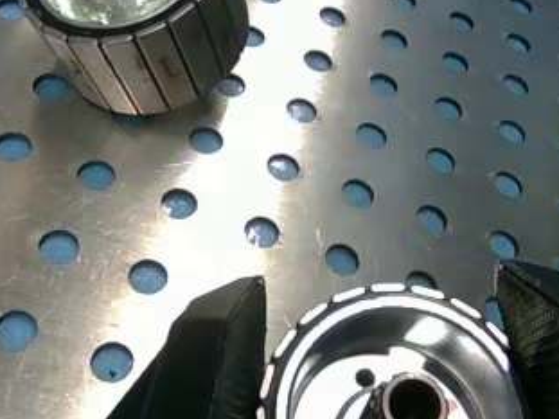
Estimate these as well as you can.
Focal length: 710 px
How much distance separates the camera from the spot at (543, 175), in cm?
16.0 centimetres.
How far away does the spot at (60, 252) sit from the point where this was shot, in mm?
128 millimetres.
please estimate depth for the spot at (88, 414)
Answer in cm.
11.3 centimetres.
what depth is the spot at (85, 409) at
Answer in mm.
113 millimetres.
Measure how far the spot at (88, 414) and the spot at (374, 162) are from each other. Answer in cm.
7.6 centimetres.
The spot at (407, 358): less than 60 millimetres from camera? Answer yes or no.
No.
